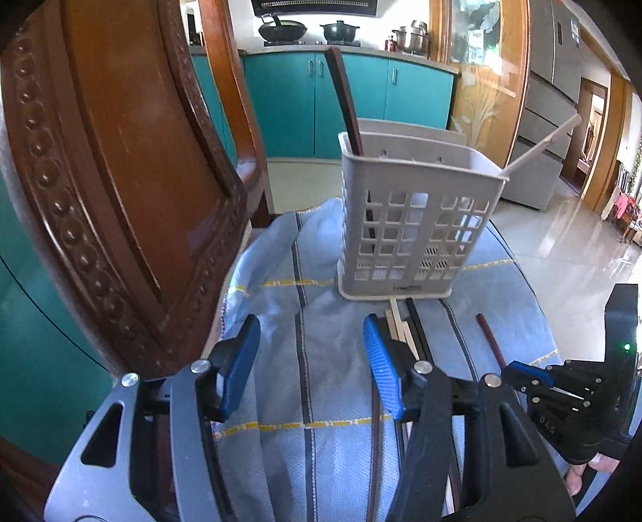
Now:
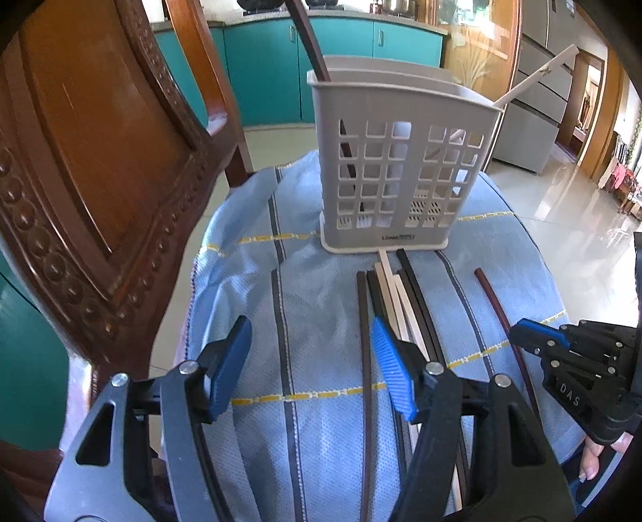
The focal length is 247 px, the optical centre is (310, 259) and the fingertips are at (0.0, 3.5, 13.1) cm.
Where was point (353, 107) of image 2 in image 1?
[380, 179]
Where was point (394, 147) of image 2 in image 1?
[411, 214]
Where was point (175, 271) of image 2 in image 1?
[212, 313]
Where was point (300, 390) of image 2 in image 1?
[318, 419]
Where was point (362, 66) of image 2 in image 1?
[386, 130]
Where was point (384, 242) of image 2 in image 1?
[395, 292]
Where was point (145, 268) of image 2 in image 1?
[189, 309]
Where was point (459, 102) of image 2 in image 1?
[470, 176]
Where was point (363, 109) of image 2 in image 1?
[388, 182]
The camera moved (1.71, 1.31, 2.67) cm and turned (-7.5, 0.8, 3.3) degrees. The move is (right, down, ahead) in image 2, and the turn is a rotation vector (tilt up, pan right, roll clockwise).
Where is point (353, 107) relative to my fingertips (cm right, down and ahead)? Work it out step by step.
In image 1: (380, 179)
Lens distortion: too large to triangulate
Depth ~ 12.7 cm
Right of the camera ~ 2.6 cm
Down from the camera ~ -9.2 cm
Offset = (right, down, depth) - fingertips = (2.6, -9.2, 12.7) - (0.0, 3.5, 13.1) = (2.6, -12.7, -0.4) cm
Between the fingers? no
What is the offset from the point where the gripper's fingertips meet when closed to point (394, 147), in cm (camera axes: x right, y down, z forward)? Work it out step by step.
In image 1: (411, 214)
Lens distortion: too large to triangulate
Depth ~ 15.0 cm
Right of the camera ~ 5.8 cm
Down from the camera ~ -7.6 cm
Offset = (right, down, depth) - fingertips = (5.8, -7.6, 15.0) - (0.0, 3.5, 13.1) = (5.8, -11.1, 1.9) cm
Between the fingers? no
